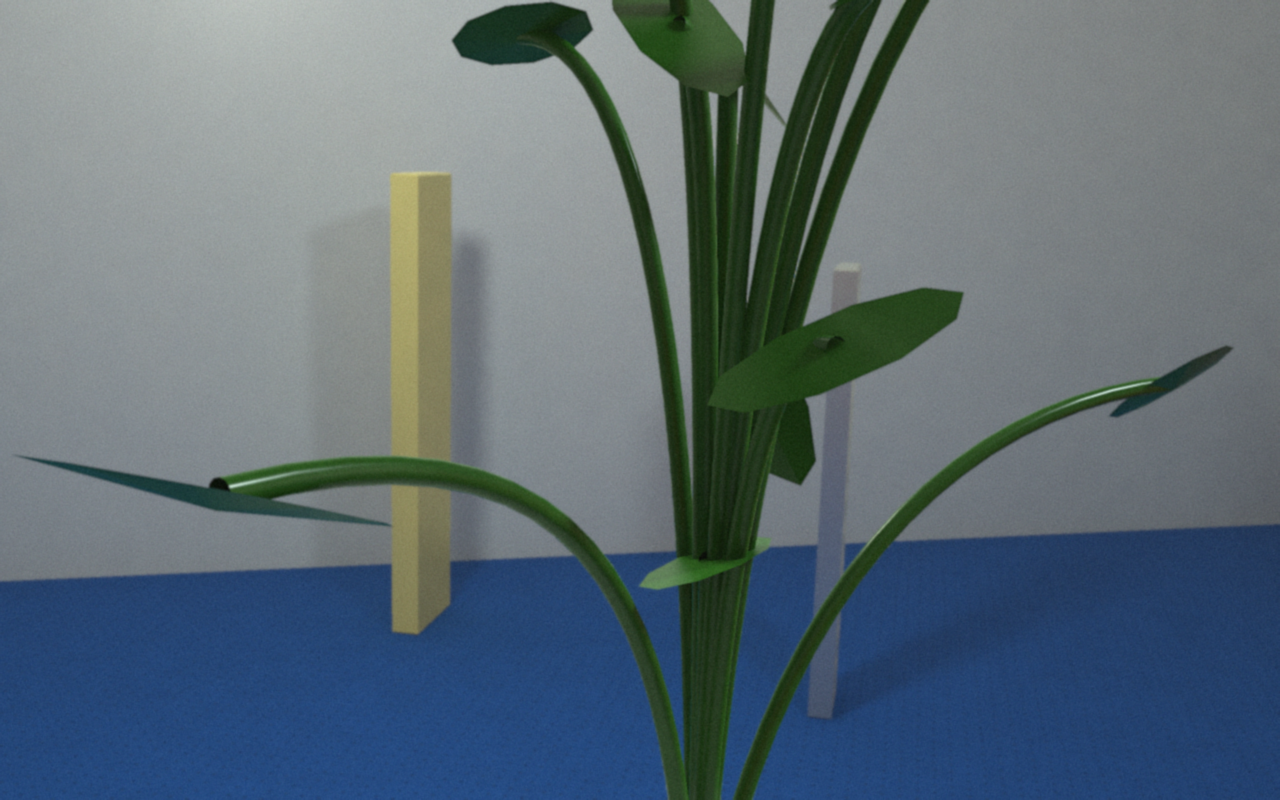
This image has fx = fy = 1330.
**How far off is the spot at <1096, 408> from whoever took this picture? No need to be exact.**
approx. 3.7 m

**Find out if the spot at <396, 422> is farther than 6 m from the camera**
no

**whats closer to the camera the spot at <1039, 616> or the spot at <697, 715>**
the spot at <697, 715>

